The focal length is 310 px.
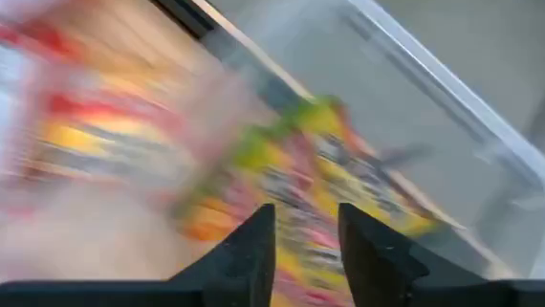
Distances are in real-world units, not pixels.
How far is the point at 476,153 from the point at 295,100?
24.1 centimetres

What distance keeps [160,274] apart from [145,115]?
126 millimetres

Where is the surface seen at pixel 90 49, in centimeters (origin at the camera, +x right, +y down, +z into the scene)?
(-15.1, -8.6, 26.1)

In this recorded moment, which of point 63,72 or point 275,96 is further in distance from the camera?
point 275,96

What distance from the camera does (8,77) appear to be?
229 mm

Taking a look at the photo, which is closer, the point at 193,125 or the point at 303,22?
the point at 193,125

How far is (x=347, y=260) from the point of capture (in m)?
0.094

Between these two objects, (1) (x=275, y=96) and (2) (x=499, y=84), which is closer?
(1) (x=275, y=96)

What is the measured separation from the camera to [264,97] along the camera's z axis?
0.308 metres

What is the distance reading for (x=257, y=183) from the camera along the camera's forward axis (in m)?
0.256

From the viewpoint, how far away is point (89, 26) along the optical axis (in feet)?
0.965

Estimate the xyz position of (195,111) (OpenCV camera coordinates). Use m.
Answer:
(-0.070, -0.038, 0.287)

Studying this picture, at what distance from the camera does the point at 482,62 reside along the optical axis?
59.65 inches

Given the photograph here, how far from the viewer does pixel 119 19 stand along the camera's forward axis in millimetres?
302

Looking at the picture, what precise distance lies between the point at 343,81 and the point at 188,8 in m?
0.180

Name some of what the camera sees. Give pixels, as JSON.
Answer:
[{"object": "blurred green-yellow packet", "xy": [311, 169]}]

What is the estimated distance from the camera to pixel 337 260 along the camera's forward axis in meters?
0.253

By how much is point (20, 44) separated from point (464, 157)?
0.451 meters
